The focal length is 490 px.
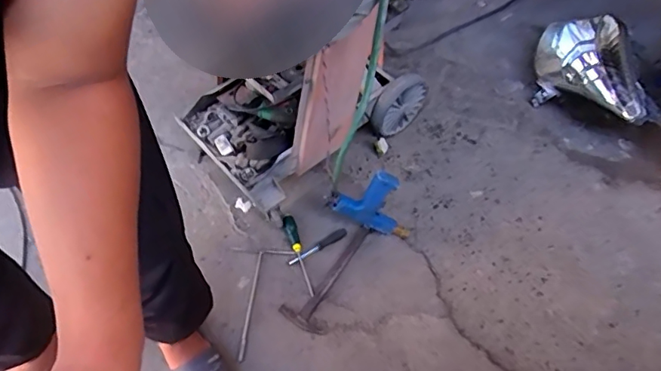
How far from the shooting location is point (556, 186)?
4.381ft

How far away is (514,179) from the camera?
4.452 feet

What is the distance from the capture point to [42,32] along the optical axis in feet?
1.10

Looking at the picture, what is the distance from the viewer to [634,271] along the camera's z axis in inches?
47.52

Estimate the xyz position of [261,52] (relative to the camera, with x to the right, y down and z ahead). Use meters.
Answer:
(-0.154, -0.297, 1.101)

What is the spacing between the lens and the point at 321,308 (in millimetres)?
1162

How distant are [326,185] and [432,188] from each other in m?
0.30

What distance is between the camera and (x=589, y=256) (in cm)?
122.6

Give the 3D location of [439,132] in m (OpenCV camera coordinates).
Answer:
(0.320, -0.156, 1.447)

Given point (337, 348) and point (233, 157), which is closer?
point (337, 348)

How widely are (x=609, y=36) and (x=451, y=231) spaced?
28.32 inches

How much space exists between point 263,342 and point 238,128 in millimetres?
554

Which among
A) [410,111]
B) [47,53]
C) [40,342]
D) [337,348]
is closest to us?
[47,53]

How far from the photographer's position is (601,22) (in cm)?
146.2

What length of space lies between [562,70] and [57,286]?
148.1cm

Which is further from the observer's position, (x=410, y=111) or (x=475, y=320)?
(x=410, y=111)

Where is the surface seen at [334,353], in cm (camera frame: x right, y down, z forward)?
(0.9, 37.6, 110.5)

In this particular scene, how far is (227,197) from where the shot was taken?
4.441ft

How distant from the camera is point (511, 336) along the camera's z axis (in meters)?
1.13

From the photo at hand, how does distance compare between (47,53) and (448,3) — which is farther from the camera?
(448,3)

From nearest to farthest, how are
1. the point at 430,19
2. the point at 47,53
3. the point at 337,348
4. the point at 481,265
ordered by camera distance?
the point at 47,53 → the point at 337,348 → the point at 481,265 → the point at 430,19

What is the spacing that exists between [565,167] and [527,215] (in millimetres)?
193

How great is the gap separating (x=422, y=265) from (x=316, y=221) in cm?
29.4
